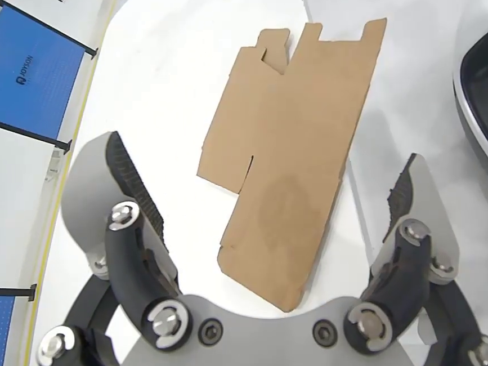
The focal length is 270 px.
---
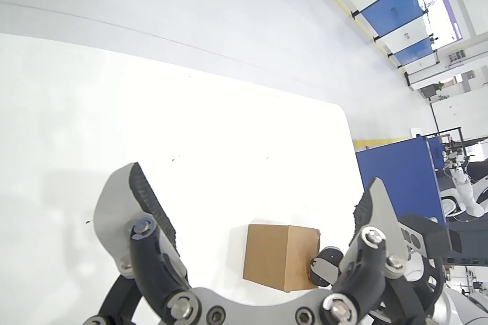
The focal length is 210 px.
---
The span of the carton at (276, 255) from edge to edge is 9.4 centimetres.
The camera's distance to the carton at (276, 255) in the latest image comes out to 27.5 centimetres.
